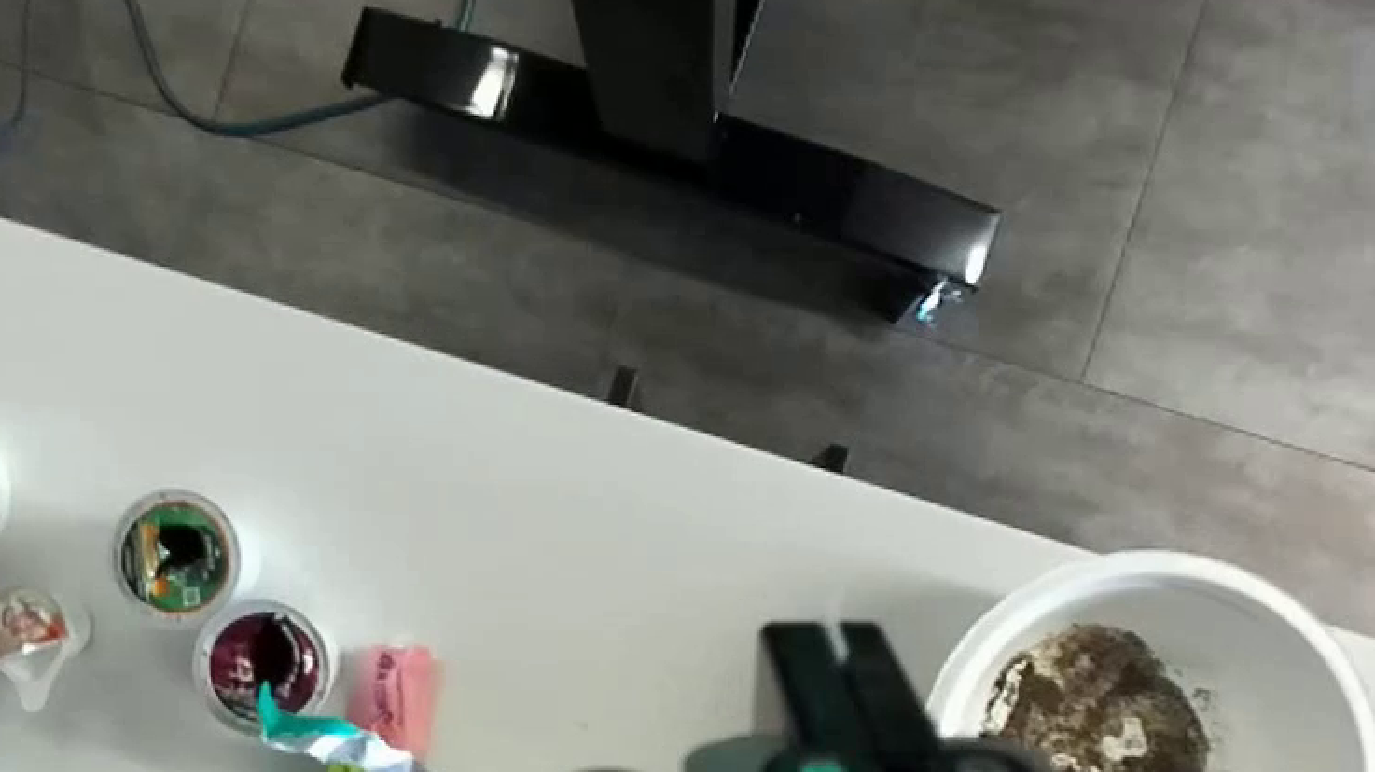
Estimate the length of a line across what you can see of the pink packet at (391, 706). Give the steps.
Physical size ≈ 3.6 cm
Edges: (386, 740), (402, 648)
Size in pixels = √((402 − 386)² + (740 − 648)²) = 93 px
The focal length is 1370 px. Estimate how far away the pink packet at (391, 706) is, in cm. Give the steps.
Depth = focal length × physical size / size in pixels = 1370 × 3.6 / 93 = 53.0 cm
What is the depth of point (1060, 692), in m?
0.51
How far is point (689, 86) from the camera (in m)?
1.03
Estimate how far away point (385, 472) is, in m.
0.54
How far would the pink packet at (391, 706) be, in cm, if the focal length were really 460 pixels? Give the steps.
Depth = focal length × physical size / size in pixels = 460 × 3.6 / 93 = 17.8 cm
